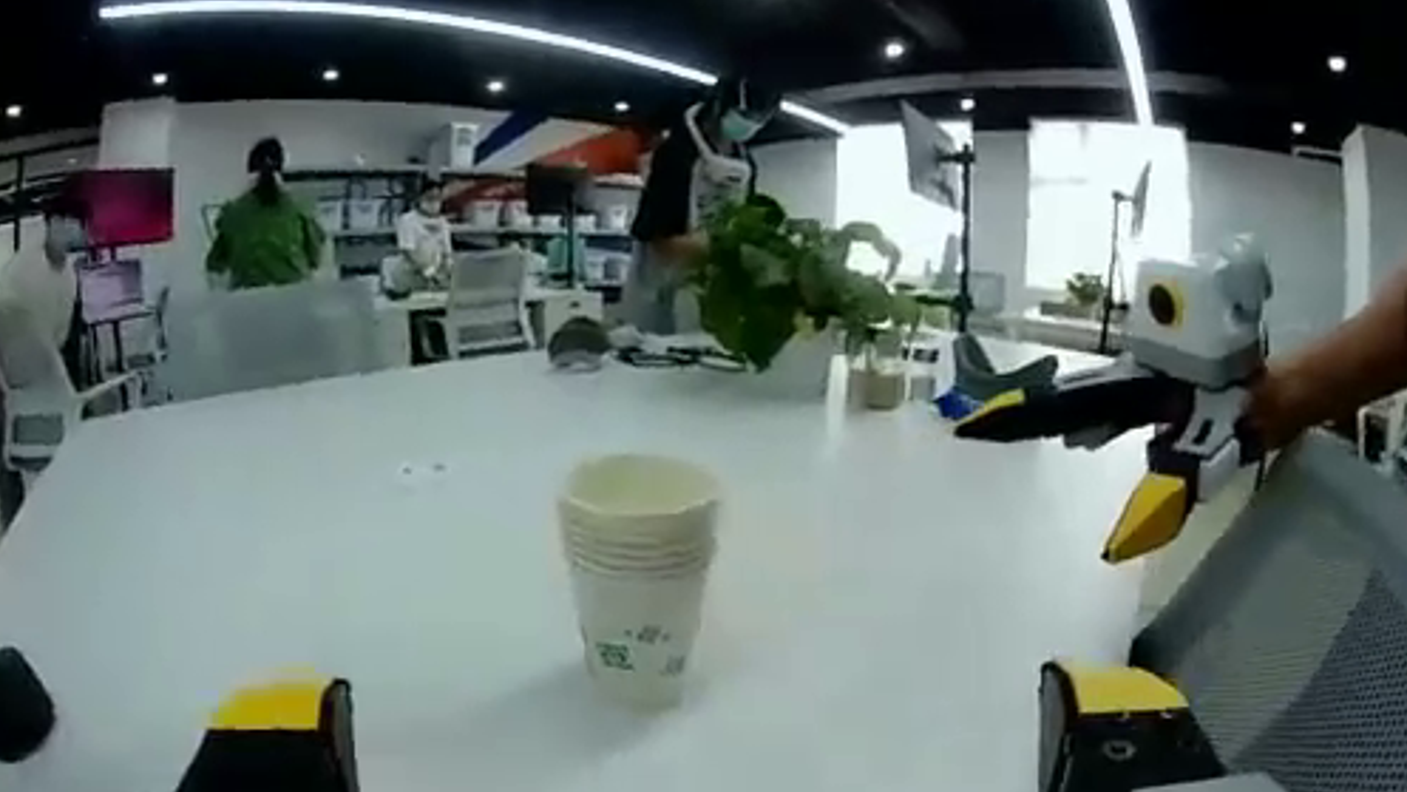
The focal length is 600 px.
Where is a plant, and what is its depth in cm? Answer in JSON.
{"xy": [775, 273], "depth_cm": 83.3}
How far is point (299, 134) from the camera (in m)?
4.082
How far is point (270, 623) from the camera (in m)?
0.293
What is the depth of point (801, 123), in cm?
602.2
